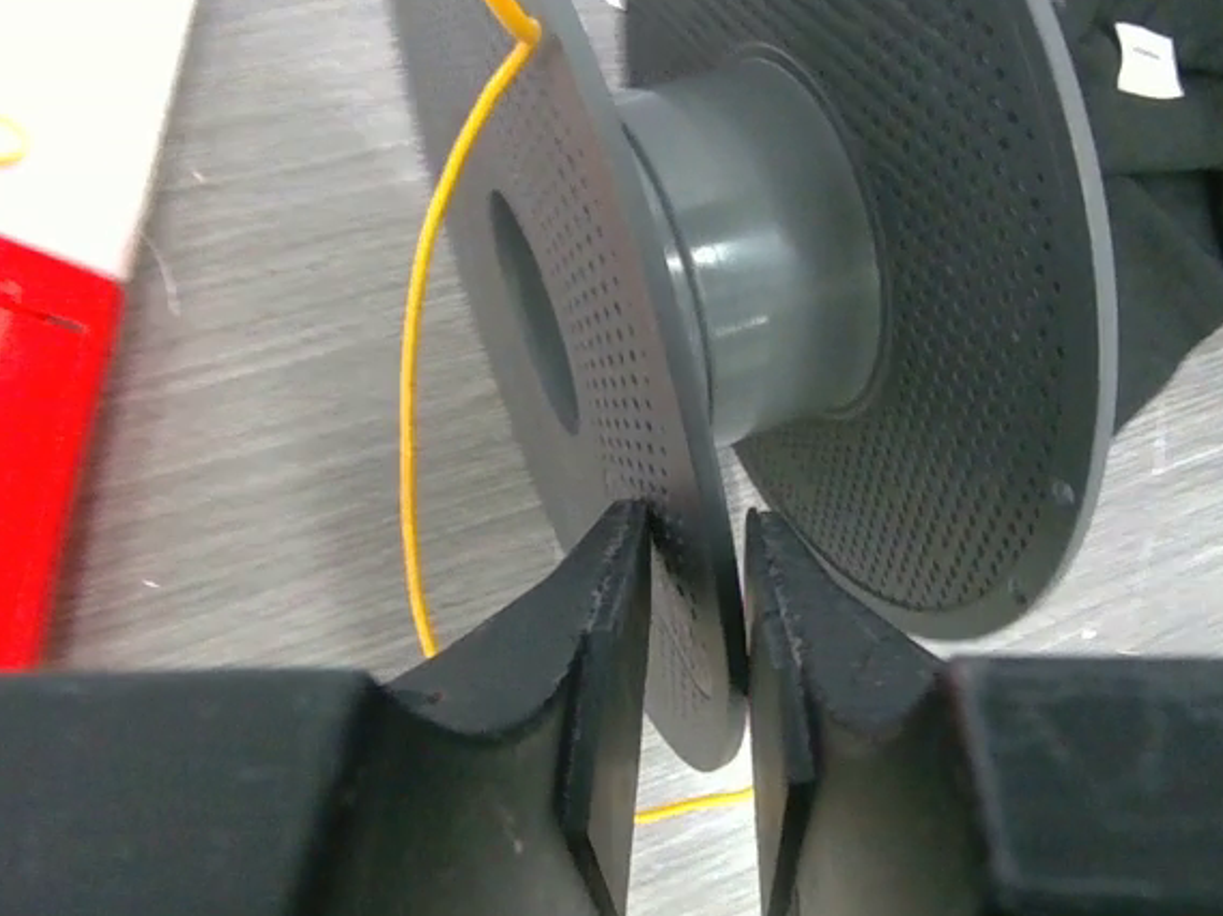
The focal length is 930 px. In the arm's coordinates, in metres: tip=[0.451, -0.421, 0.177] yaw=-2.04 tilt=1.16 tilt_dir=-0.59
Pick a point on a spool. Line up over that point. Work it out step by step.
Spool: pixel (781, 237)
Spot straight below the gripper: (693, 532)
Error right in the picture ≈ 0.015 m
Error up in the picture ≈ 0.054 m
Picture right, in the arm's axes = (cos(yaw), sin(yaw)) = (cos(-2.04), sin(-2.04)) = (-0.452, -0.892)
Picture up, in the arm's axes = (-sin(yaw), cos(yaw)) = (0.892, -0.452)
Move = error right × picture right + error up × picture up = 0.015 × (-0.452, -0.892) + 0.054 × (0.892, -0.452) = (0.041, -0.038) m
Target = tip + move = (0.451, -0.421) + (0.041, -0.038) = (0.492, -0.459) m
Length of the move = √(0.041² + (-0.038)²) = 0.056 m
Already lined up (within 0.02 m)? 0.056 ≥ 0.02, so no
